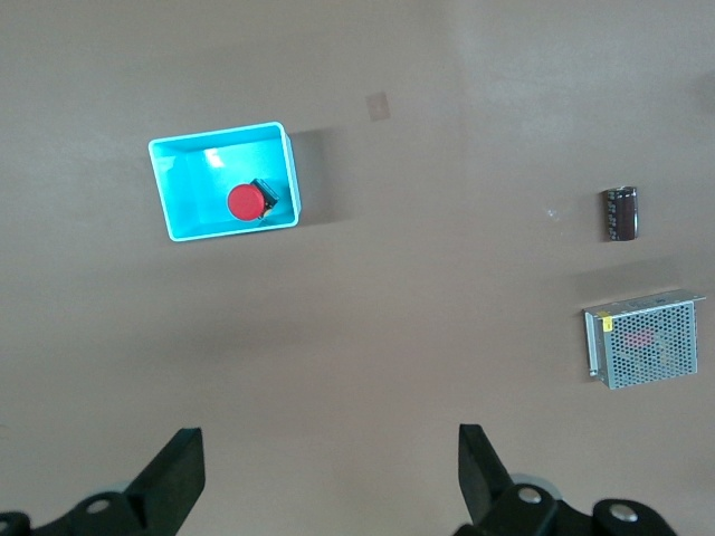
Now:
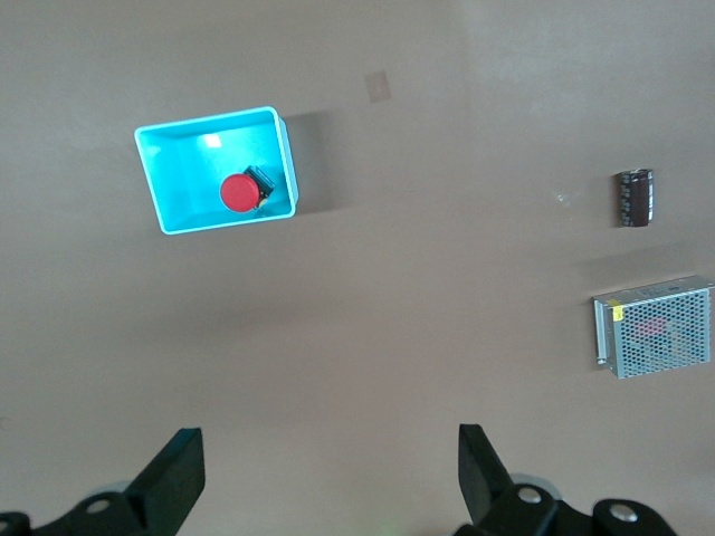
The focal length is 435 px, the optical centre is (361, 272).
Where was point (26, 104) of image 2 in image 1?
[45, 118]
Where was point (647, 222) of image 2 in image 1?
[633, 237]
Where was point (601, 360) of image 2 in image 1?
[593, 371]
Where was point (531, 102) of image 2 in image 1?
[521, 122]
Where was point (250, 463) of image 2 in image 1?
[247, 474]
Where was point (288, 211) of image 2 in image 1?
[292, 220]
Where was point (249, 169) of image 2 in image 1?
[255, 181]
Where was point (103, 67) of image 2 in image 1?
[120, 85]
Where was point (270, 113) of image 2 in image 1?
[277, 128]
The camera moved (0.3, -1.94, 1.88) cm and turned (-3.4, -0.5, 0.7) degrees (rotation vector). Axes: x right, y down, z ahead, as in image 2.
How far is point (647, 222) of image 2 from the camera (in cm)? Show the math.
Match in image 1: (633, 237)
Lens distortion: small
Without the rotation = (633, 237) rotated by (3.4, 0.5, -0.7) degrees = (640, 207)
Disparity in y = 207 - 222 = -15 px
Pixels from centre = 207 - 272 = -65 px
Depth = (focal length * move down - pixels from centre * move ahead) / disparity = (435 * (-1.94) - (-65) * 1.88) / (-15) = (-843.9 - (-122.2)) / (-15) = -721.7 / (-15) = 48.1 cm
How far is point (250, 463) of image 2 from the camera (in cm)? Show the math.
Match in image 1: (247, 474)
Lens distortion: small
Without the rotation = (247, 474) rotated by (3.4, 0.5, -0.7) degrees = (256, 444)
Disparity in y = 444 - 463 = -19 px
Pixels from centre = 444 - 272 = 172 px
Depth = (focal length * move down - pixels from centre * move ahead) / disparity = (435 * (-1.94) - 172 * 1.88) / (-19) = (-843.9 - 323.36) / (-19) = -1167.26 / (-19) = 61.4 cm
